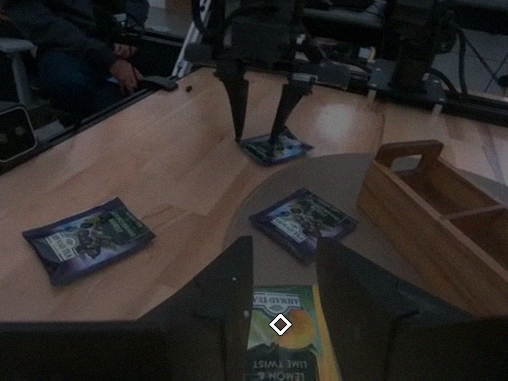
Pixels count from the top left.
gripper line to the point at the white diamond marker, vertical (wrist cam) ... 9 centimetres down
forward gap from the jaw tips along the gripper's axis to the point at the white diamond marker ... 7 centimetres
